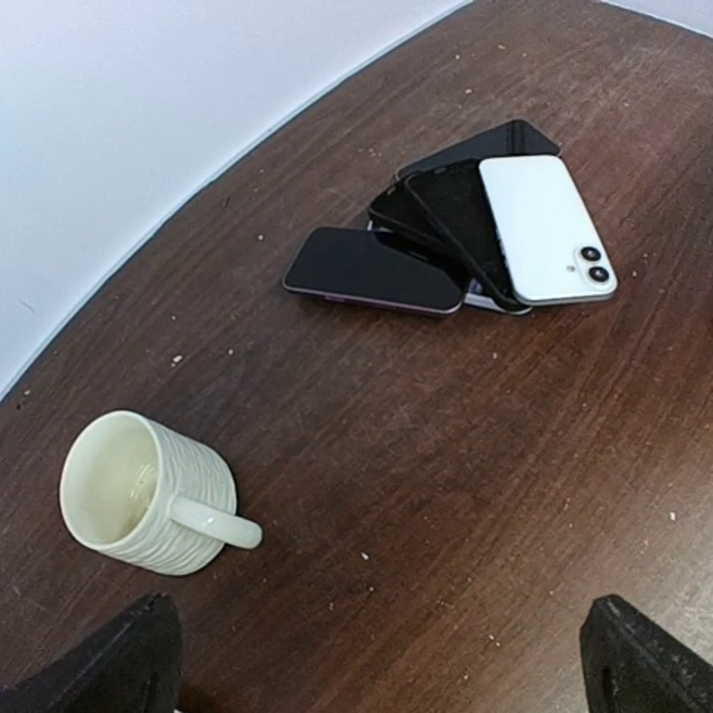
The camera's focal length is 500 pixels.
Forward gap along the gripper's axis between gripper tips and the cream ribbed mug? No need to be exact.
15 cm

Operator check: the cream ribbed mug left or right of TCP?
left

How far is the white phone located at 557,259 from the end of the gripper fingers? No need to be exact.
28 cm

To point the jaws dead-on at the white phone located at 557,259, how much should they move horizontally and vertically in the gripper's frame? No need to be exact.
right: 11 cm, up: 3 cm

